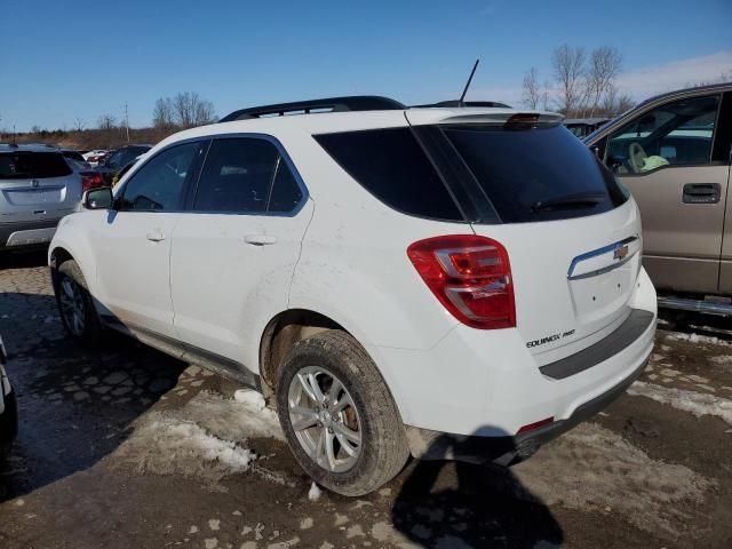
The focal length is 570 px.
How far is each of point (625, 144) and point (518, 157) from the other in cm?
271

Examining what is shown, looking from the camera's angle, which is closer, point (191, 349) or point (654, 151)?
point (191, 349)

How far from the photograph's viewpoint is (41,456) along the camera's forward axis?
3.20 metres

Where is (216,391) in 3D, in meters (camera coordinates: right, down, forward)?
(-1.03, 0.81, 3.97)

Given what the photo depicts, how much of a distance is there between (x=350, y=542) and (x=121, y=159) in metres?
18.1

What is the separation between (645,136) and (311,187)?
334 centimetres

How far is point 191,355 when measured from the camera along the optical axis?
3520 millimetres

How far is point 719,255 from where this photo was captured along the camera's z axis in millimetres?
4055

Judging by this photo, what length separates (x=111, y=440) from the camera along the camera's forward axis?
334 cm

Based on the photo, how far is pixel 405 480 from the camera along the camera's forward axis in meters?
2.85

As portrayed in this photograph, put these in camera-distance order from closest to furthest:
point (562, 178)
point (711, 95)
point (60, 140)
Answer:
point (562, 178), point (711, 95), point (60, 140)

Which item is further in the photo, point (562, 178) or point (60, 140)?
point (60, 140)

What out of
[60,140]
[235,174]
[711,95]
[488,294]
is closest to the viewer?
[488,294]

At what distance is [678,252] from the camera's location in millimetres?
4230

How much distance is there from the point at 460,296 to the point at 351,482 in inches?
41.5

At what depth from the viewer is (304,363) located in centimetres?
268

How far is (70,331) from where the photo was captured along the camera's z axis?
4953mm

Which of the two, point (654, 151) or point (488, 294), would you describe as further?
point (654, 151)

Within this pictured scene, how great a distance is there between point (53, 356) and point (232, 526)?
2.90 m

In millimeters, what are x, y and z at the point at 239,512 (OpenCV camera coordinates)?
(-585, 1103, 2656)

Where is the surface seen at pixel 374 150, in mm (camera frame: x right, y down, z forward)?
(38, -550, 2543)

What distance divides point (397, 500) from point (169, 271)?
188 centimetres

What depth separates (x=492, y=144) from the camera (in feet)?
8.23
